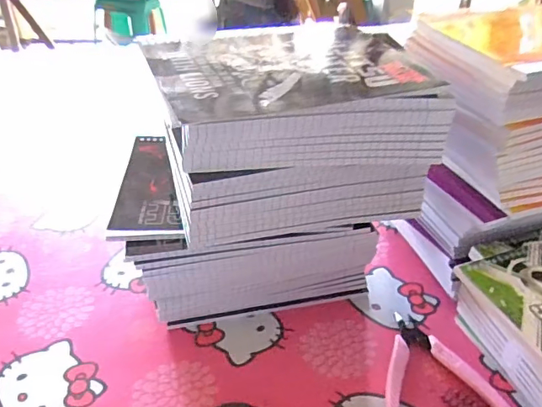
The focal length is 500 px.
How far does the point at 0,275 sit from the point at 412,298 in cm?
42.2

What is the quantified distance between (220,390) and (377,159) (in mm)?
226

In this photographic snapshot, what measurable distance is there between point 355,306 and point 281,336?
83 millimetres

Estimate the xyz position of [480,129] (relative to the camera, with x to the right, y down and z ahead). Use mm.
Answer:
(173, -62, 409)

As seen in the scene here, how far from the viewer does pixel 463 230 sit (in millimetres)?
433

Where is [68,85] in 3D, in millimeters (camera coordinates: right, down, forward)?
(-417, -243, 1020)

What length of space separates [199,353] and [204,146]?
19.3cm

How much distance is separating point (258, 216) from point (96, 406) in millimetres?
199

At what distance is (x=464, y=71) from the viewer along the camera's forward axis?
0.417 metres

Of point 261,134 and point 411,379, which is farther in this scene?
point 411,379

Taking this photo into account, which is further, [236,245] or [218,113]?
[236,245]

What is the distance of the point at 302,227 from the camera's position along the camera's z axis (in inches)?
15.57

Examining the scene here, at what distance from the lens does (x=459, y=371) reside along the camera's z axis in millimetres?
417

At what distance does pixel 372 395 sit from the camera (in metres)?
0.401

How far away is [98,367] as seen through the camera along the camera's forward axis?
422 mm

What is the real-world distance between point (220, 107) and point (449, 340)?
0.301 metres

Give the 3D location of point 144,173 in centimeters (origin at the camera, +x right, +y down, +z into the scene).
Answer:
(-11.7, -2.8, 45.6)

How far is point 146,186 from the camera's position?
44.0cm

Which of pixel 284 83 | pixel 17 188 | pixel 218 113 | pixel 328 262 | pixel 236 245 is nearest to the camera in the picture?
pixel 218 113

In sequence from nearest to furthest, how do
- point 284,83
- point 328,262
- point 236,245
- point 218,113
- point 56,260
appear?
1. point 218,113
2. point 284,83
3. point 236,245
4. point 328,262
5. point 56,260

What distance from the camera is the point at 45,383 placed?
40.8 cm

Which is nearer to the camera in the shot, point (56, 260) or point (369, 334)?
point (369, 334)

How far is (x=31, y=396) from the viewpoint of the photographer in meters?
0.399
